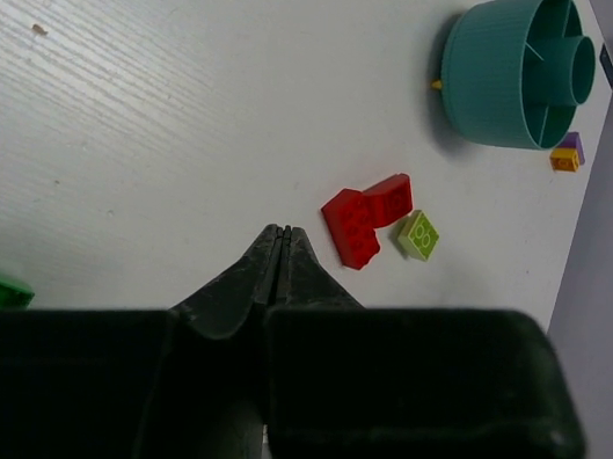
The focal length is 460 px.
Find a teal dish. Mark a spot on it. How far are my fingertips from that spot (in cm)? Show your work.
Where the fingertips would meet: pixel (284, 236), depth ≈ 14.9 cm
Teal dish: pixel (519, 58), depth ≈ 37.9 cm
Forward = object depth - fingertip depth = 37.9 - 14.9 = 23.0 cm
Right of the fingertips ≈ 18.9 cm
Down from the fingertips ≈ -12.3 cm
Total distance = √(forward² + right² + down²) = √(23.0² + 18.9² + (-12.3)²) = 32.2 cm
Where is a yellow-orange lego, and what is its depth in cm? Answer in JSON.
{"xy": [566, 158], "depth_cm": 67.7}
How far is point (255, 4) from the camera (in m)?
0.31
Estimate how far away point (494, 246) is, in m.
0.60
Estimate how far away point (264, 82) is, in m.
0.33
